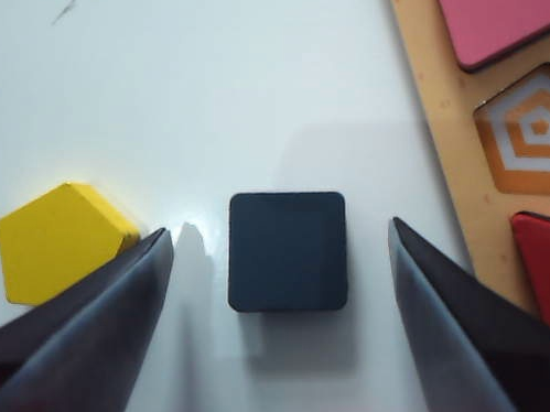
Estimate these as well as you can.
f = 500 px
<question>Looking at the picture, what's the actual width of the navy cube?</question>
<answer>32 mm</answer>
